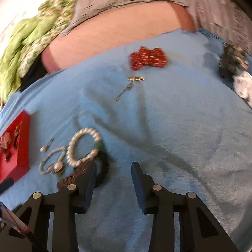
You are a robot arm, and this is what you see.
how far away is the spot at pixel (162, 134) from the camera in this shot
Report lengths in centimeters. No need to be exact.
approx. 16 cm
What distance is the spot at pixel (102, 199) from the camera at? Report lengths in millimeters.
approx. 126 mm
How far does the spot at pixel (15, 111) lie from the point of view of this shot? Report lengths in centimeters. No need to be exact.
approx. 40 cm
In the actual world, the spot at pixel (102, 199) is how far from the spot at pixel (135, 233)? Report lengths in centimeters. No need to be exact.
approx. 6 cm
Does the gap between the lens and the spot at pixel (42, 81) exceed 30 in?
no
